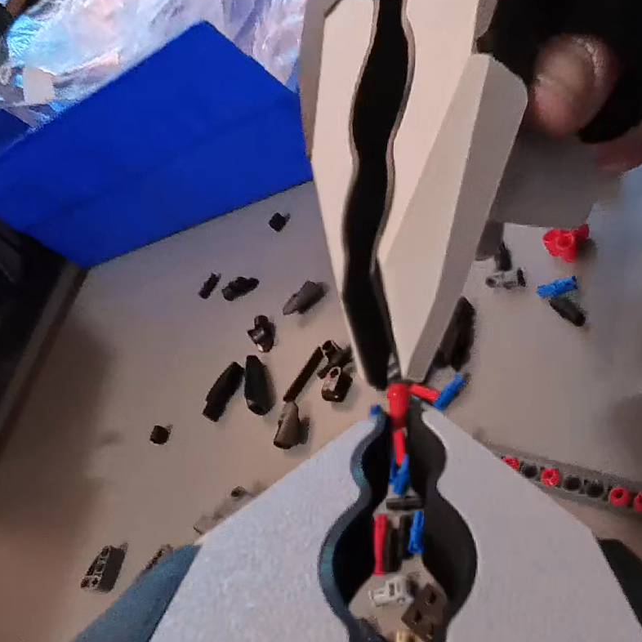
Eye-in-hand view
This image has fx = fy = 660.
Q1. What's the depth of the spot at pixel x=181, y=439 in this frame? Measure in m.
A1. about 0.360 m

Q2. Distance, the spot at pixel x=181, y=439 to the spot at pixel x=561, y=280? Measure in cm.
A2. about 21.2 cm

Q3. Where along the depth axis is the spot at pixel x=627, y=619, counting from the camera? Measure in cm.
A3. about 7.1 cm

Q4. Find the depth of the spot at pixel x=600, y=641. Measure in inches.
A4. about 2.7 in

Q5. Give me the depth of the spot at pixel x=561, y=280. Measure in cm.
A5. about 25.8 cm

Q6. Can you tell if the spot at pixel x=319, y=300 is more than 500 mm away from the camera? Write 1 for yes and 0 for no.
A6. 0

